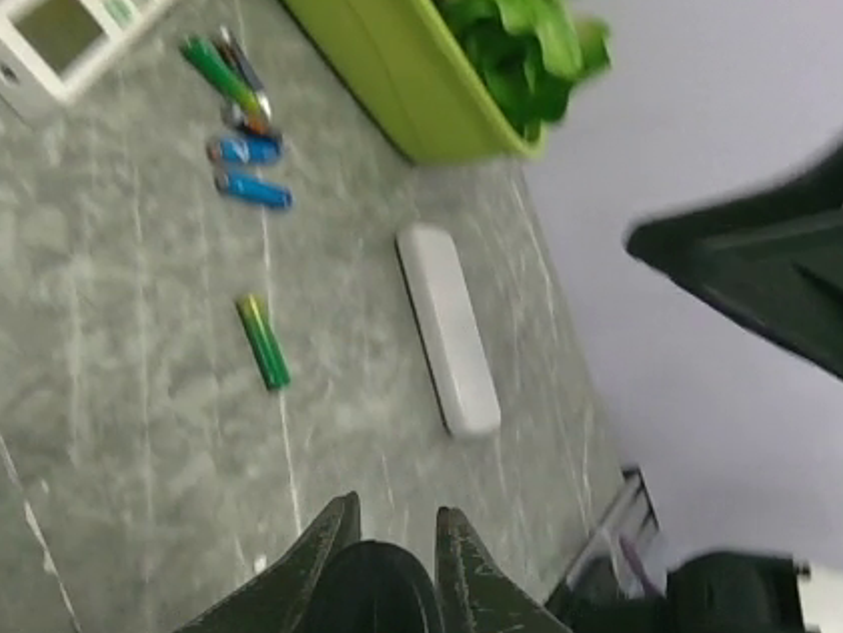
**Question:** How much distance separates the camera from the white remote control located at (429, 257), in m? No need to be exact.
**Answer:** 0.48

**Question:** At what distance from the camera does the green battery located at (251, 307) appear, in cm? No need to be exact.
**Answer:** 34

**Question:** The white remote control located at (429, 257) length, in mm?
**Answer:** 135

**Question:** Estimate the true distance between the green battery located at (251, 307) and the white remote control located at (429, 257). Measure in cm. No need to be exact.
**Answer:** 17

